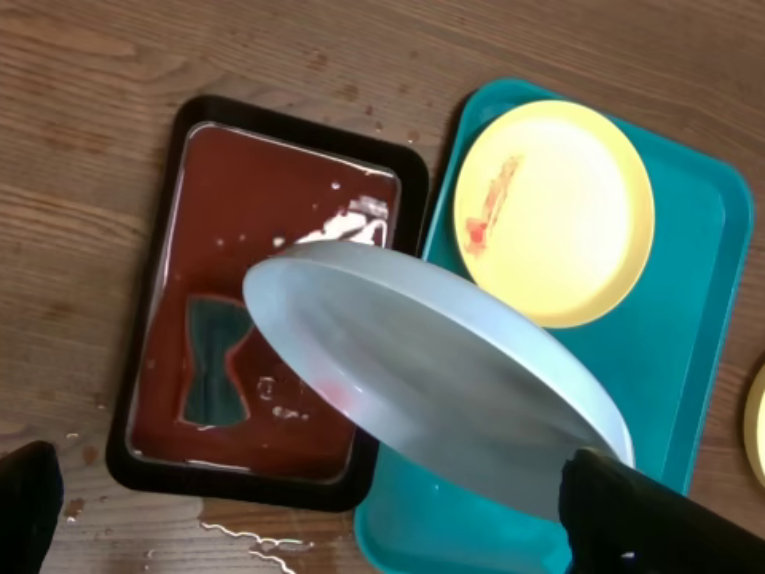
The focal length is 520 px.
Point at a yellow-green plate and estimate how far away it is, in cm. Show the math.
Location: (553, 208)
Edges: (469, 154), (643, 266)
Size in the image = √((643 - 469)² + (266 - 154)²) = 207 px
True size ≈ 18.2 cm
Depth = focal length · true size / size in the image = 520 · 18.2 / 207 = 45.7 cm
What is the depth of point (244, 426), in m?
0.391
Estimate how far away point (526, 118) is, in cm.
42.8
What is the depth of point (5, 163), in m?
0.359
